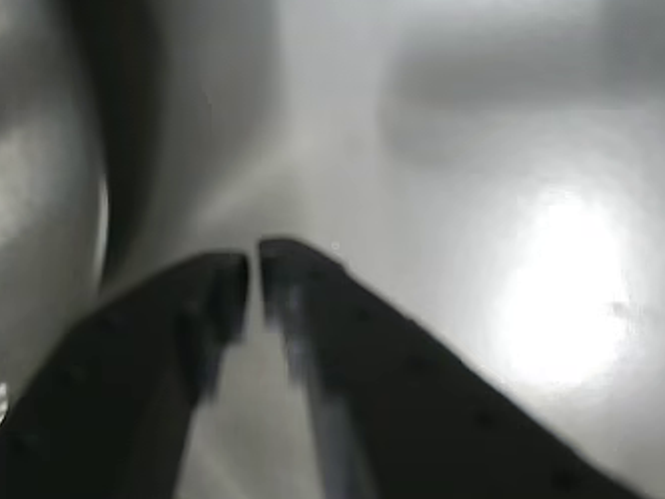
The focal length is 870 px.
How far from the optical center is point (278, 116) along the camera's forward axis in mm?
155

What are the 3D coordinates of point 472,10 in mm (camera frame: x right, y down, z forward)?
(21, -36, 124)

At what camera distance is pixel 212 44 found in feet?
0.50

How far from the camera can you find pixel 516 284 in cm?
14.8

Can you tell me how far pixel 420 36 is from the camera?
131mm

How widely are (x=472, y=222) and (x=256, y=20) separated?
5.1cm

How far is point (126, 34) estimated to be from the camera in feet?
0.54

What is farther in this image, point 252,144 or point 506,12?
point 252,144

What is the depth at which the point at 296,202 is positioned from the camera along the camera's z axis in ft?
0.54

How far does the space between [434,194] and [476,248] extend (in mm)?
12

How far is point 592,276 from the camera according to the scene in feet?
0.45

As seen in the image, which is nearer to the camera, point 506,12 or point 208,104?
point 506,12

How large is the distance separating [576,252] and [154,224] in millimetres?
95

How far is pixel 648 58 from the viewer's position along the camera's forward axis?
0.371 ft

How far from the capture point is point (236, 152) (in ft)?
0.54

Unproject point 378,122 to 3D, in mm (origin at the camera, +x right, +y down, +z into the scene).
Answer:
(8, -21, 144)

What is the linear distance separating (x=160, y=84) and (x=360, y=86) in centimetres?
4.5

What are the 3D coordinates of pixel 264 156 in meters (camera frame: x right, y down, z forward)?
(-0.013, -0.018, 0.162)

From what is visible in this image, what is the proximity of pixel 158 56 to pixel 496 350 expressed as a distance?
0.280 feet

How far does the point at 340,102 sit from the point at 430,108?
17mm
